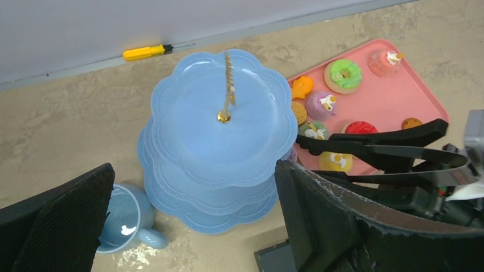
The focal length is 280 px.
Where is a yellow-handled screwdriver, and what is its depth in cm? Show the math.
Pixel: (139, 53)
Edge pixels: (122, 56), (192, 43)
Apparent size = √((192 − 122)² + (56 − 43)²) = 71 px
Physical size ≈ 14.6 cm
Distance = focal length × physical size / apparent size = 280 × 14.6 / 71 = 57.6 cm
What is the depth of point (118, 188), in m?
0.40
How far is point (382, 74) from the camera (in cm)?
54.8
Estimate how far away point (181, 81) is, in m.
0.31
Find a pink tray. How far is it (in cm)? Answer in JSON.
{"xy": [389, 100], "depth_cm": 54.2}
